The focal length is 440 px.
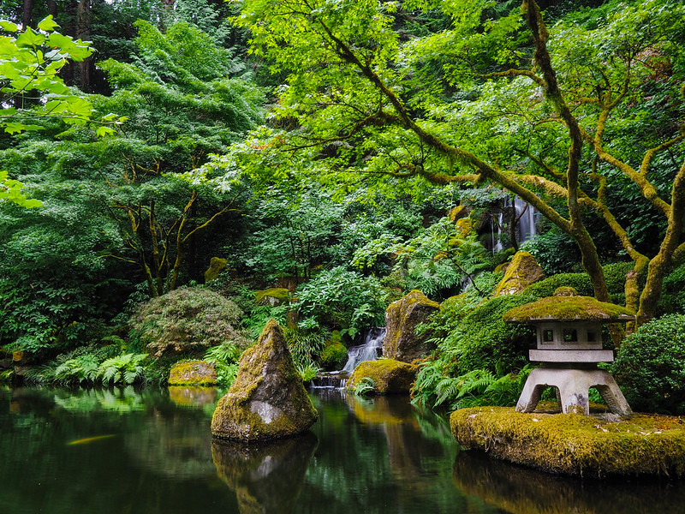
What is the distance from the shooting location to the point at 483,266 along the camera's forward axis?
13406 millimetres

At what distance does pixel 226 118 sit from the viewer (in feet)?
44.9

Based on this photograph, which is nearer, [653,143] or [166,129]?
[653,143]

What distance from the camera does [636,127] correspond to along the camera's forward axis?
6.64 meters

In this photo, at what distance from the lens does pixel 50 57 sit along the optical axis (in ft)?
6.89

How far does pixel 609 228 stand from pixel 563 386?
6844 mm

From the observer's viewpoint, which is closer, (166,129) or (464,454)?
(464,454)

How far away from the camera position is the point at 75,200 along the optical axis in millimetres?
12234

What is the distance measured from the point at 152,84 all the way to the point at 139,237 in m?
5.41

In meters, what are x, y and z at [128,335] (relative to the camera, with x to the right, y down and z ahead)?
(-7.19, 2.63, 14.74)

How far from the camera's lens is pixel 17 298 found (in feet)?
45.5

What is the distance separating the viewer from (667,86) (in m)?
6.43

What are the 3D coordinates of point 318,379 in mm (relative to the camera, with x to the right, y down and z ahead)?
(-583, 3020, 10883)

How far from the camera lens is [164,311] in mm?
12320

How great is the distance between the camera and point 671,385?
448 centimetres

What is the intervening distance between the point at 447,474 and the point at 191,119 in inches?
497

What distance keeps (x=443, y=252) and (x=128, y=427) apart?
712 centimetres

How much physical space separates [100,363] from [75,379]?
2.50ft

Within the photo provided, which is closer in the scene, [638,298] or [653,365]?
[653,365]

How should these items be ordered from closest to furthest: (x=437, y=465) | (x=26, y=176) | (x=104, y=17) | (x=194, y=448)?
(x=437, y=465)
(x=194, y=448)
(x=26, y=176)
(x=104, y=17)

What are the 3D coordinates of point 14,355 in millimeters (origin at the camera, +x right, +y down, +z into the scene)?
(-10124, 3031, 13594)

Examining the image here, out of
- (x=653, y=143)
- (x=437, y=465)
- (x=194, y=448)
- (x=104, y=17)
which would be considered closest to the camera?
(x=437, y=465)

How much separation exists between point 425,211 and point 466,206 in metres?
2.27
